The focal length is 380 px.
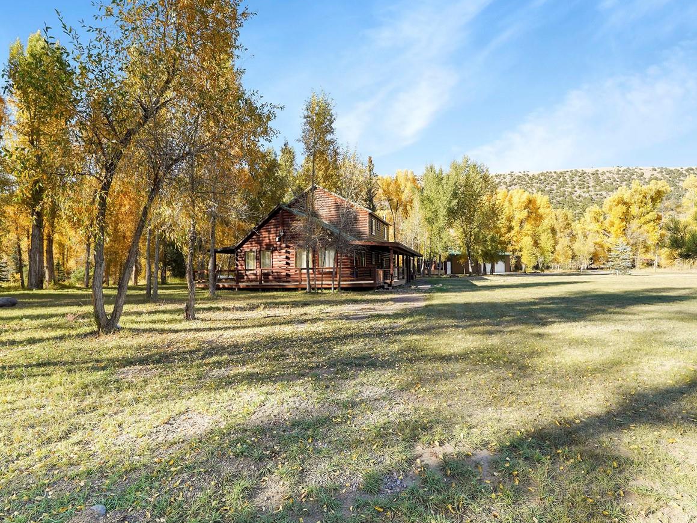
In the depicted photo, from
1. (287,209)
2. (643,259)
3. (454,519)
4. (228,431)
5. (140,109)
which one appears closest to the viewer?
(454,519)

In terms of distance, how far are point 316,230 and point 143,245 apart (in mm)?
15685

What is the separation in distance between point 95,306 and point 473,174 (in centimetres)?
4112

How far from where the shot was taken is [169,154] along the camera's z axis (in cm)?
1059

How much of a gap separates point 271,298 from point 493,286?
1842cm

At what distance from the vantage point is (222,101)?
1065 centimetres

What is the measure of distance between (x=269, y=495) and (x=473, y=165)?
150 feet

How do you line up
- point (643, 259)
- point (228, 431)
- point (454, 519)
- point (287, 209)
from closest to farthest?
1. point (454, 519)
2. point (228, 431)
3. point (287, 209)
4. point (643, 259)

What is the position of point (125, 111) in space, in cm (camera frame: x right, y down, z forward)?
(-572, -382, 956)

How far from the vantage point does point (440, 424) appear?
15.7ft

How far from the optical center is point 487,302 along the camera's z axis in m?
18.8

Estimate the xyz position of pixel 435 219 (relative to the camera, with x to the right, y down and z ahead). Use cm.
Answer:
(958, -467, 4352)

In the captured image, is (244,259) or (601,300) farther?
(244,259)

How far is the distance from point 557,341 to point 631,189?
176ft

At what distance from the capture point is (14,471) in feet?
11.7

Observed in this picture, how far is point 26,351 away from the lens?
812cm

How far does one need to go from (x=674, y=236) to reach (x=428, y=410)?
6368 mm

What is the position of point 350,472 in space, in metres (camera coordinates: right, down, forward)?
(0.01, 2.05, 3.68)

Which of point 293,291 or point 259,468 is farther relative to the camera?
point 293,291

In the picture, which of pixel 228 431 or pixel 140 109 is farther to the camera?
pixel 140 109

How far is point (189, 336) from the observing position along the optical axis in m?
10.0

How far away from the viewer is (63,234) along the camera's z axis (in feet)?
106

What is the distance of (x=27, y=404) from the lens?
522cm
